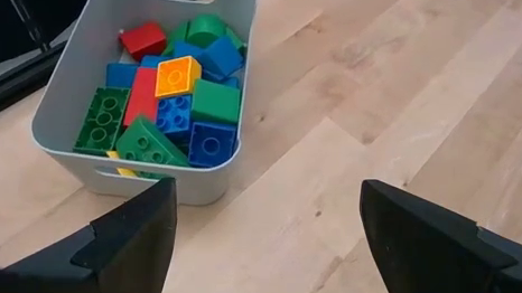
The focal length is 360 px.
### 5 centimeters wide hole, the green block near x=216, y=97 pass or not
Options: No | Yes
Yes

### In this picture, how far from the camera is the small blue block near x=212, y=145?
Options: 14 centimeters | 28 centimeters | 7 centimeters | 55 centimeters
28 centimeters

